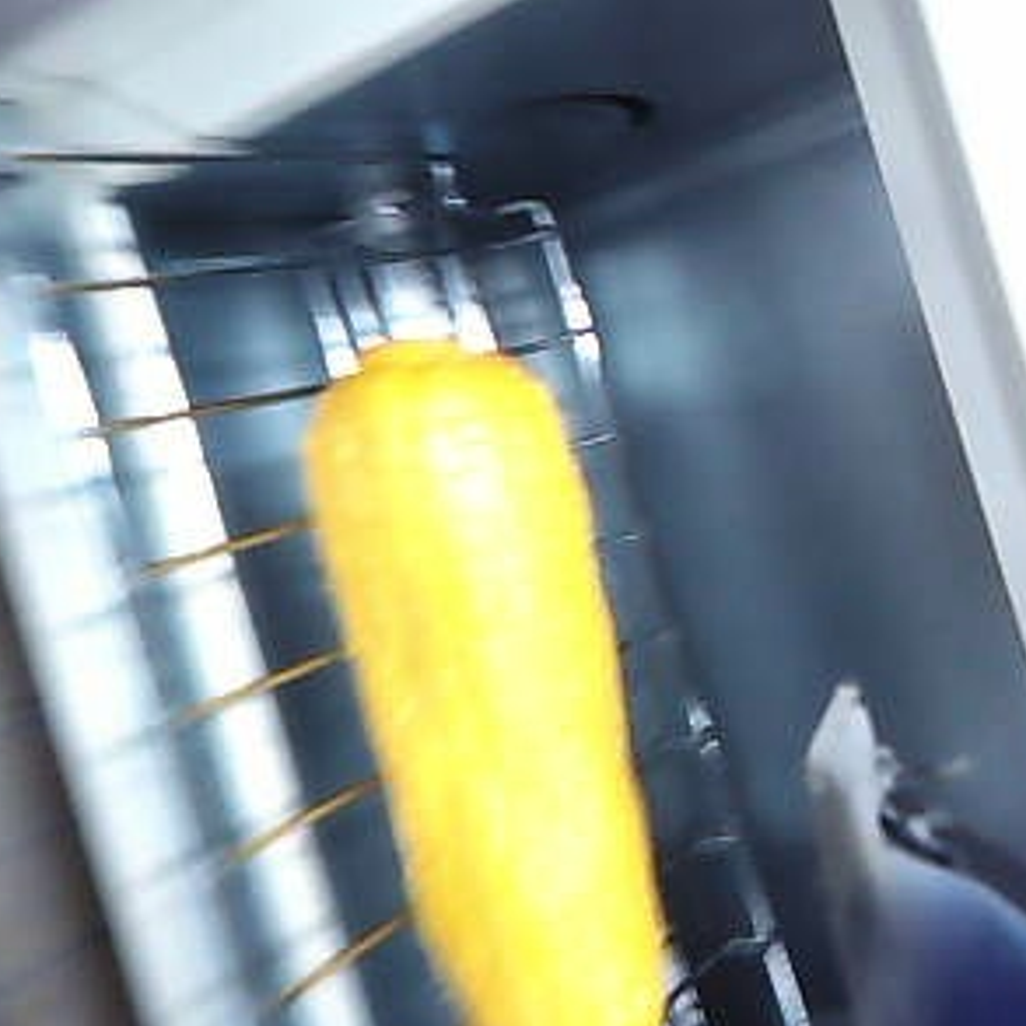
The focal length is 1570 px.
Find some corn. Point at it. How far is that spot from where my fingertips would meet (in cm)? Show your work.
Where the fingertips would meet: at (306, 800), depth ≈ 13.4 cm
Corn: at (446, 484), depth ≈ 25.6 cm
Forward = object depth - fingertip depth = 25.6 - 13.4 = 12.2 cm
Right of the fingertips ≈ 2.3 cm
Down from the fingertips ≈ -2.8 cm
Distance = √(forward² + right² + down²) = √(12.2² + 2.3² + (-2.8)²) = 12.7 cm
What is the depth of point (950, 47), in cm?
19.9
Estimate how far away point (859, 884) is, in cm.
9.5
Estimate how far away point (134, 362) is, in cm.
30.3
